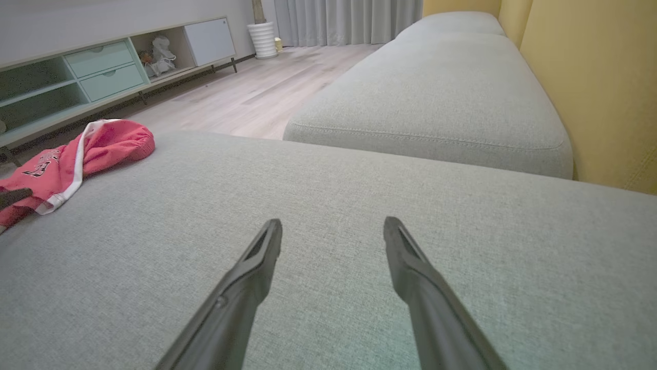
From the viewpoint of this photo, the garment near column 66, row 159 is 359 mm away.
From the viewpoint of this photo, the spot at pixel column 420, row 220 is 219 mm away.
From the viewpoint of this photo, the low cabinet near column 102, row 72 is 1637 mm away.
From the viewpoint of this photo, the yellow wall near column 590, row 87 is 428 mm away.
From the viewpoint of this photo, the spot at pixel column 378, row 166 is 313 mm away.
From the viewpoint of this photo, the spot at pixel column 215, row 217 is 250 mm away.
